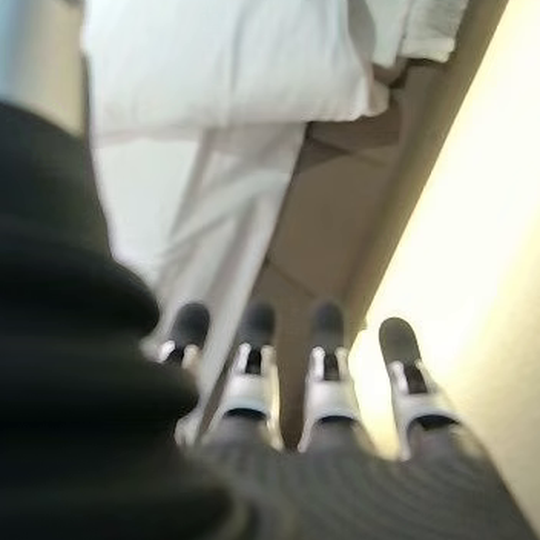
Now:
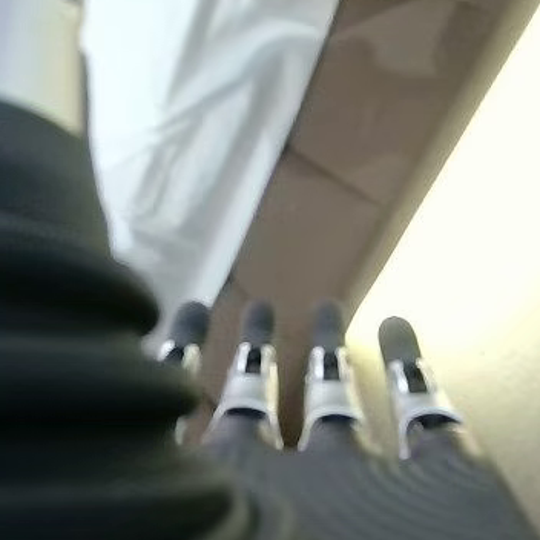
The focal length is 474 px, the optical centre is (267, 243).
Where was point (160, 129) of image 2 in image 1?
[166, 254]
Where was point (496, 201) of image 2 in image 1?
[440, 300]
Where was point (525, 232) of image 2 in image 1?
[464, 325]
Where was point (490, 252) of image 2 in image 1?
[439, 343]
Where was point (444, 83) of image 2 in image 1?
[370, 216]
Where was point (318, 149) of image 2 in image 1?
[287, 263]
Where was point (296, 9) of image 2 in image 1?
[265, 166]
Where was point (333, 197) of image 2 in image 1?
[300, 300]
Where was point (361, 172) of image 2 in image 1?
[318, 281]
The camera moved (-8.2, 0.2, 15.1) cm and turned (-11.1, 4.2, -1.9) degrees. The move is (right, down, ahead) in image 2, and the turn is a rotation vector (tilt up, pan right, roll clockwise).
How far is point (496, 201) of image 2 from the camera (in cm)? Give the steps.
Same point in image 1: (440, 300)
Lens distortion: small
Without the rotation = (440, 300) rotated by (11.1, -4.2, 1.9) degrees = (400, 213)
Parallax in x = 400 - 496 = -96 px
Pixels from centre = 400 - 267 = 133 px
Depth = (focal length * move right - pixels from centre * move ahead) / parallax = (474 * (-8.2) - 133 * 15.1) / (-96) = (-3886.8 - 2008.3) / (-96) = -5895.1 / (-96) = 61.4 cm
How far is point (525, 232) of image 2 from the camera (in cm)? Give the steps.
Same point in image 1: (464, 325)
Lens distortion: too large to triangulate
Depth ~ 60.3 cm
